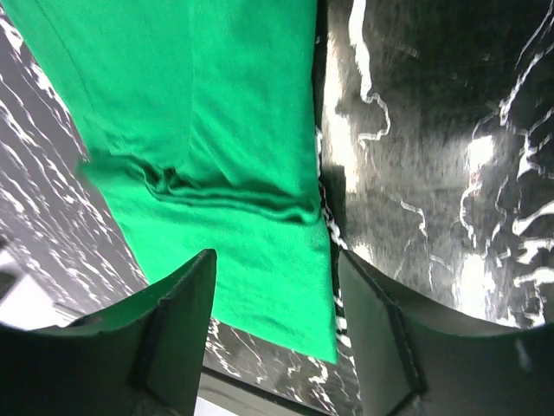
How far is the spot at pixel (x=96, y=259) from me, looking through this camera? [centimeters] It's roughly 46 centimeters from the lens.
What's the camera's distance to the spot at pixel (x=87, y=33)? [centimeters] Estimated at 21 centimeters.
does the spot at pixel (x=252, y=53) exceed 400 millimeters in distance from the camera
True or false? false
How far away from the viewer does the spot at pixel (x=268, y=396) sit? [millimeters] It's about 487 millimeters away.
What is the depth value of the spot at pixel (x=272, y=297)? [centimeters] Looks like 28 centimeters.
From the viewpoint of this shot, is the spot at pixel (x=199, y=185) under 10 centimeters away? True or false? false
